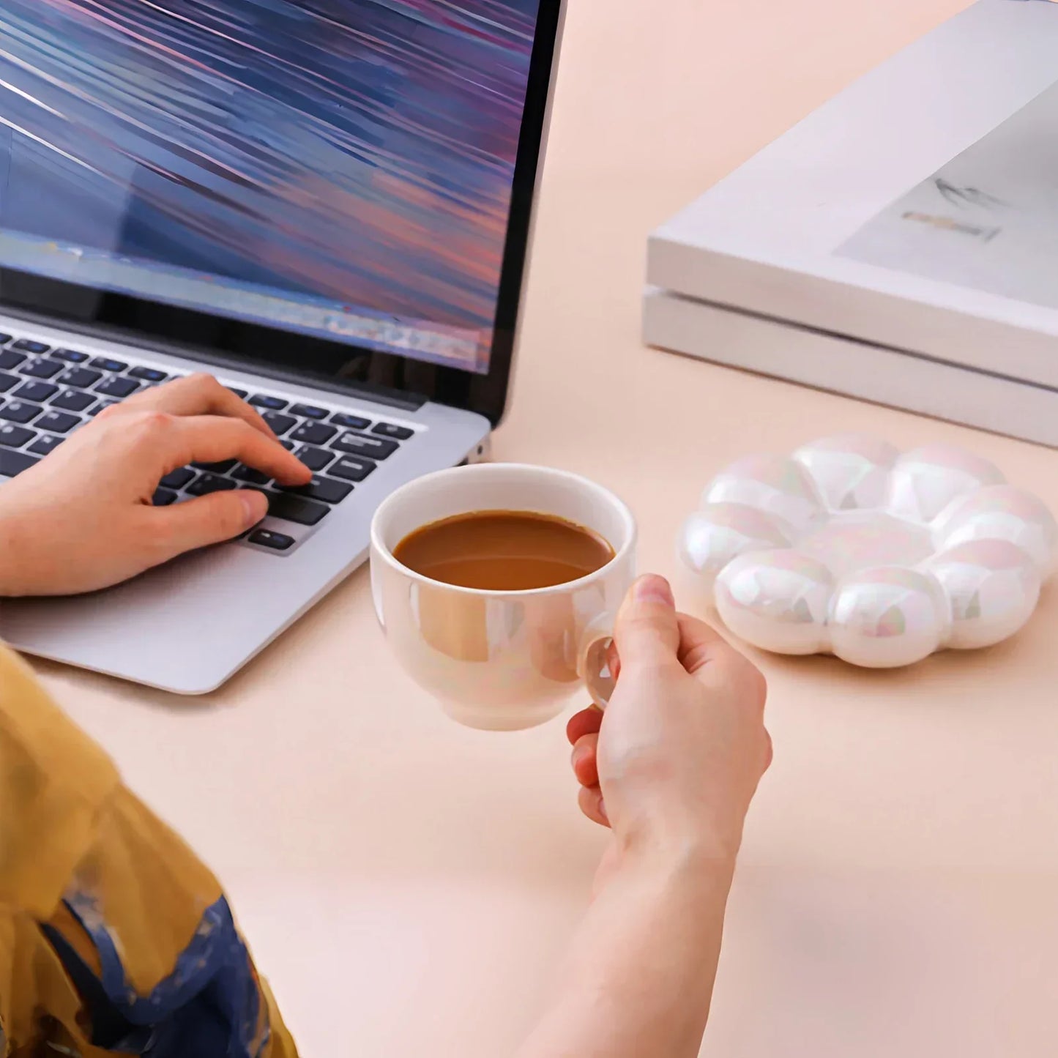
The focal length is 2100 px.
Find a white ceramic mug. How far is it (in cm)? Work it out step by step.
Position in the image: (503, 627)
Edges: (471, 468), (532, 725)
Apparent size = sqrt((532 - 471)^2 + (725 - 468)^2) = 264 px
Actual size ≈ 8.4 cm
Distance = focal length * actual size / apparent size = 2100 * 8.4 / 264 = 66.8 cm
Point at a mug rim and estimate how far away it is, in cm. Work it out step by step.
Position in the image: (494, 468)
Edges: (371, 530), (638, 528)
Apparent size = sqrt((638 - 371)^2 + (530 - 528)^2) = 267 px
Actual size ≈ 8.6 cm
Distance = focal length * actual size / apparent size = 2100 * 8.6 / 267 = 67.6 cm
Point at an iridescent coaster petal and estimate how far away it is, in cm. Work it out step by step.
Position in the image: (769, 490)
Edges: (713, 478), (821, 501)
Apparent size = sqrt((821 - 713)^2 + (501 - 478)^2) = 110 px
Actual size ≈ 4.1 cm
Distance = focal length * actual size / apparent size = 2100 * 4.1 / 110 = 78.3 cm
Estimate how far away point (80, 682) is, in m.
0.745
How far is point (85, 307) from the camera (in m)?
0.936
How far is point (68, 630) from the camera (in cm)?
75.8
